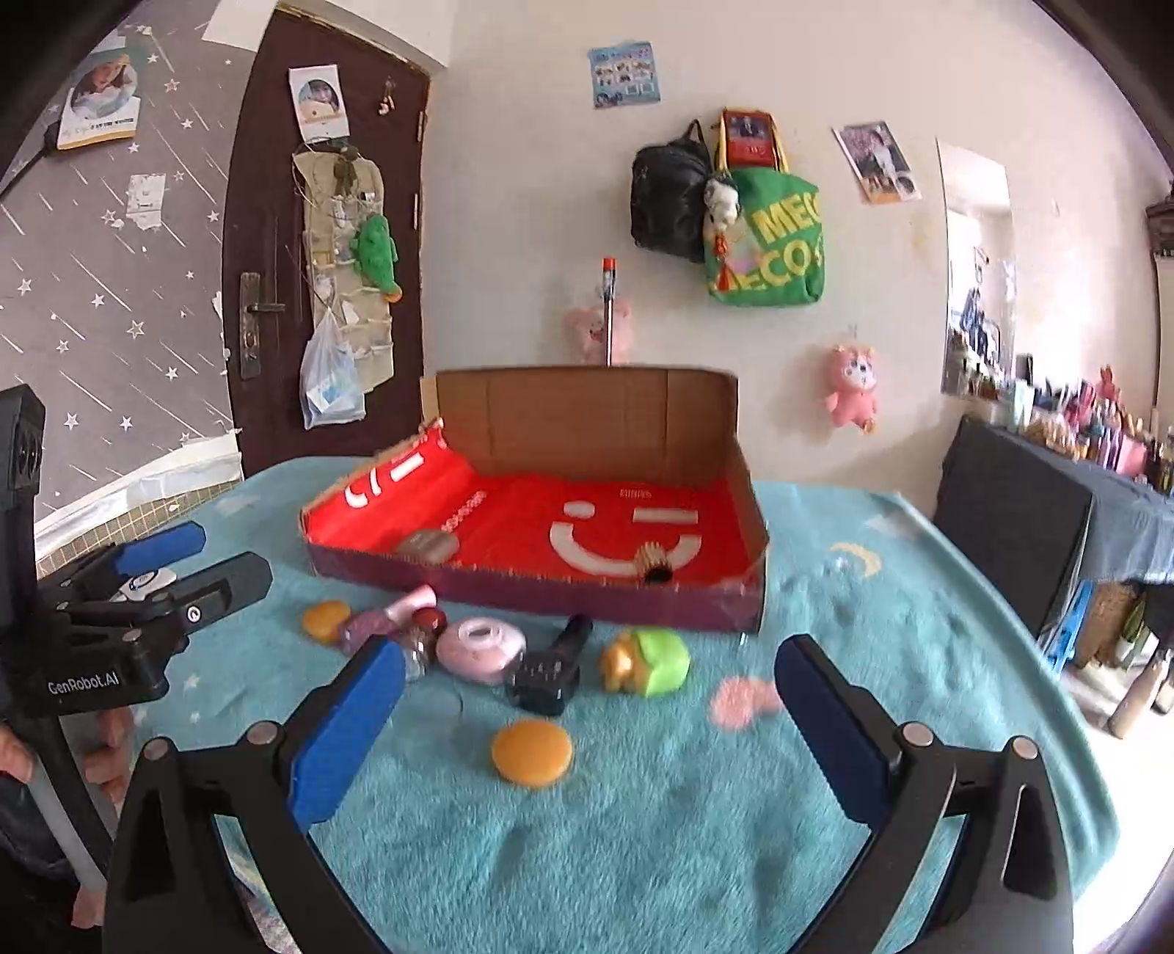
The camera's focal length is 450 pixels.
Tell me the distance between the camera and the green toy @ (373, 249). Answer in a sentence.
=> By my estimate, the green toy @ (373, 249) is 99.2 centimetres from the camera.
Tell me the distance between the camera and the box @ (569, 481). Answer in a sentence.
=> By my estimate, the box @ (569, 481) is 52.9 centimetres from the camera.
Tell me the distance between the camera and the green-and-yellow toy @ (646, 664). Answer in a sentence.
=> By my estimate, the green-and-yellow toy @ (646, 664) is 22.6 centimetres from the camera.
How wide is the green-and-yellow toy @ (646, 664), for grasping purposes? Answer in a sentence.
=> Edge to edge, the green-and-yellow toy @ (646, 664) spans 5.0 centimetres.
